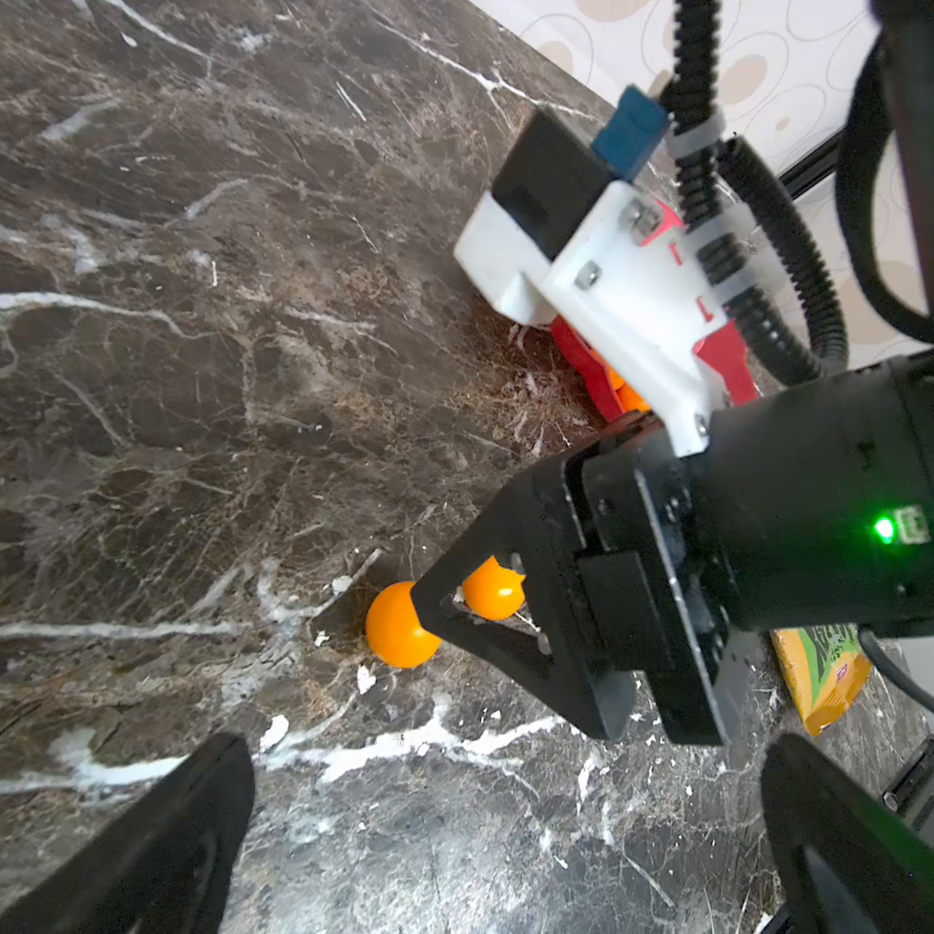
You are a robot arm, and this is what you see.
Within 40 millimetres, is the end effector aimed at the screwed white bracket?

No

Suppose you drive the end effector forward by 40 millimetres. Would you still come up short of the screwed white bracket?

Yes

I need the approach-axis distance from the fingertips to the yellow snack bag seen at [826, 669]. A rough figure will do. Say it as you would aloud.

Two hundred fifty-six millimetres

right of the claw: the yellow snack bag?

Yes

